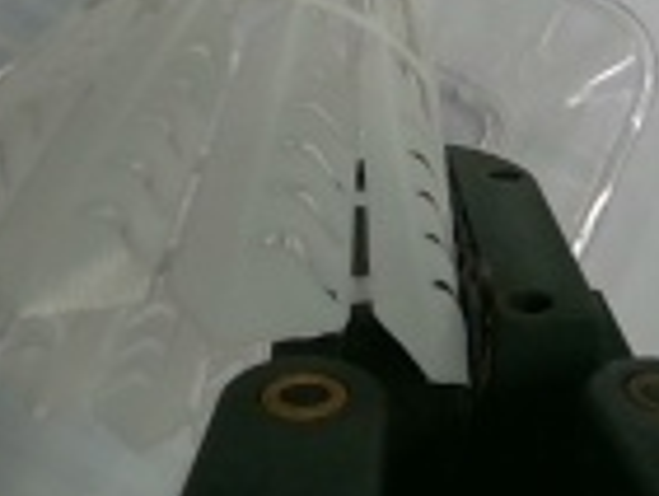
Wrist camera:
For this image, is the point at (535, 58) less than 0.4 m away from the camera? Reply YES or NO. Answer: YES
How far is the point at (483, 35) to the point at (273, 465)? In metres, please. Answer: 0.177 m
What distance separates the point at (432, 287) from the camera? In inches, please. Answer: 3.6 in
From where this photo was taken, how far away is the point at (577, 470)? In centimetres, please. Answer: 7.7 cm
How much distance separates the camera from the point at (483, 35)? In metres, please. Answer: 0.229 m
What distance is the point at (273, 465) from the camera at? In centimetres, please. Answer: 6.8 cm
